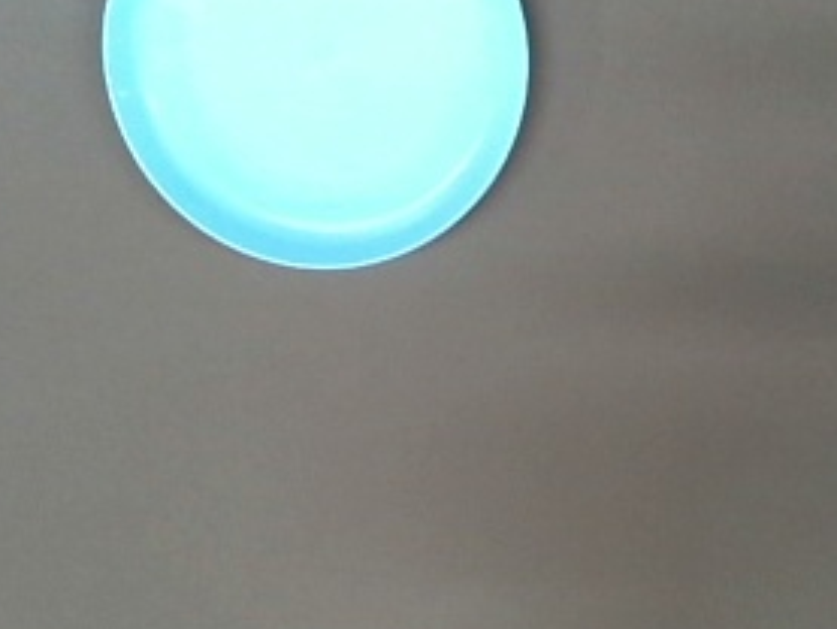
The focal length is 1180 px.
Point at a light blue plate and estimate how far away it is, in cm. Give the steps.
Location: (312, 22)
Edge pixels: (104, 52), (527, 52)
Apparent size = 527 - 104 = 423 px
Real size: about 18.4 cm
Depth = focal length * real size / apparent size = 1180 * 18.4 / 423 = 51.3 cm
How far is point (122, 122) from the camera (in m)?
0.51
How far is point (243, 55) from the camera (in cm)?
51.8
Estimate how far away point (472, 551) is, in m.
0.60
